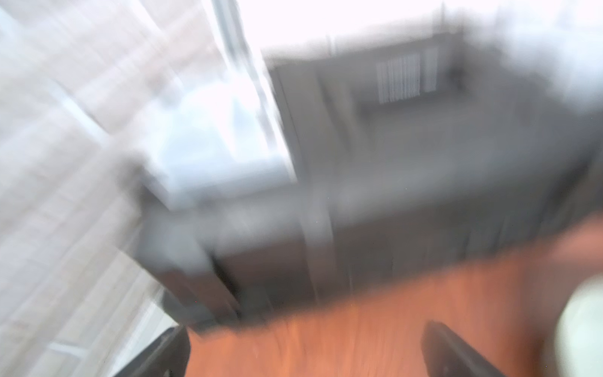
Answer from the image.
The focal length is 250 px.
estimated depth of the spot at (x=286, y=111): 195 mm
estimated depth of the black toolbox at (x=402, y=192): 150 mm
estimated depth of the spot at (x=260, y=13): 384 mm
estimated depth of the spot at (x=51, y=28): 209 mm
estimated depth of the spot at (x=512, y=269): 277 mm
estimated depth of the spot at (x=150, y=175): 170 mm
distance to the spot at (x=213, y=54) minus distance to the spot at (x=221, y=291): 227 mm
